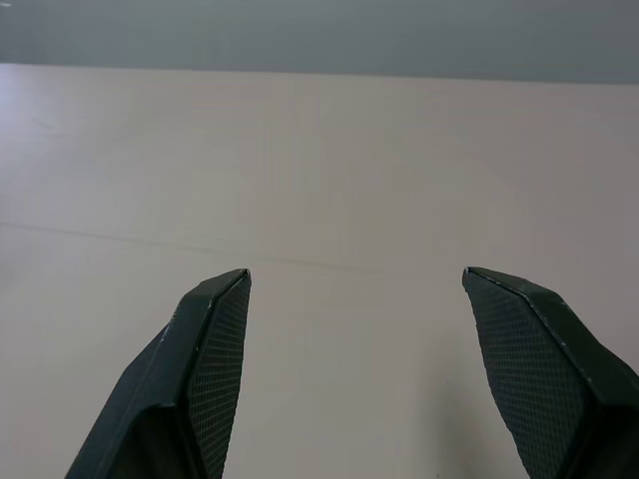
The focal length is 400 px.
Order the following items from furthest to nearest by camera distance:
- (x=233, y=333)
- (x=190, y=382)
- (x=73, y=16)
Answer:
1. (x=73, y=16)
2. (x=233, y=333)
3. (x=190, y=382)

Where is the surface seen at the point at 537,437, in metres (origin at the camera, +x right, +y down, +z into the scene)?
(0.039, 0.035, 0.069)

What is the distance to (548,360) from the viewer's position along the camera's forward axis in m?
0.07

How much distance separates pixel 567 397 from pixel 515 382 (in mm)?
14

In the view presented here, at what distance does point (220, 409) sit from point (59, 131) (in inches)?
20.74

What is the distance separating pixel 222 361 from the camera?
74 millimetres

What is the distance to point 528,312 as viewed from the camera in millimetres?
72

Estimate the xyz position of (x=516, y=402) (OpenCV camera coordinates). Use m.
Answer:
(0.039, 0.032, 0.075)

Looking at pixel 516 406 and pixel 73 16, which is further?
pixel 73 16

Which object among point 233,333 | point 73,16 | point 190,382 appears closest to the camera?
point 190,382

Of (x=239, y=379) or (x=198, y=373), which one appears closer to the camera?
(x=198, y=373)

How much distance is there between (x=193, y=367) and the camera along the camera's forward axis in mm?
62

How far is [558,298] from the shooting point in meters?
0.07

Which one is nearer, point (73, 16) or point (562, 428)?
point (562, 428)

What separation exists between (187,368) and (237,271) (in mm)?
37

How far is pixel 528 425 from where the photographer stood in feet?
0.23

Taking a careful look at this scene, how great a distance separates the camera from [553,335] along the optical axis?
66mm

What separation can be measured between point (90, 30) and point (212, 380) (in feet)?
3.64

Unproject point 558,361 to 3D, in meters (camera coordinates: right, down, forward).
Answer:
(0.040, 0.020, 0.064)

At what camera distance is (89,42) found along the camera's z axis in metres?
0.92

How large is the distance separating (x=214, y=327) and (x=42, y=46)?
1.18m

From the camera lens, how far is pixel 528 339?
0.07 meters

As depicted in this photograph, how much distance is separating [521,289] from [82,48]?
44.72 inches
